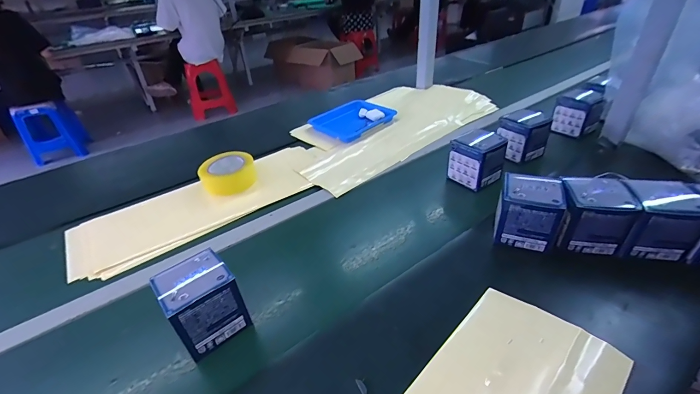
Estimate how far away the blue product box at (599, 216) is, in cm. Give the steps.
Edges: (567, 210), (641, 210)
Real span ≈ 11.5 cm
Span in the image = 641 - 567 = 74 px
Focal length ≈ 330 px
Distance = focal length · real span / span in the image = 330 · 11.5 / 74 = 51.3 cm
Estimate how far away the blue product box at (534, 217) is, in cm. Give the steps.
Edges: (538, 176), (523, 249)
Real span ≈ 12.0 cm
Span in the image = √((538 - 523)² + (249 - 176)²) = 75 px
Distance = focal length · real span / span in the image = 330 · 12.0 / 75 = 52.8 cm
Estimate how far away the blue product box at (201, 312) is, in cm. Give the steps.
Edges: (179, 263), (227, 339)
Real span ≈ 11.8 cm
Span in the image = √((227 - 179)² + (339 - 263)²) = 90 px
Distance = focal length · real span / span in the image = 330 · 11.8 / 90 = 43.3 cm
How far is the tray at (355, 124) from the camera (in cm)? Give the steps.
Edges: (307, 122), (397, 111)
Real span ≈ 26.1 cm
Span in the image = √((397 - 307)² + (122 - 111)²) = 91 px
Distance = focal length · real span / span in the image = 330 · 26.1 / 91 = 94.6 cm
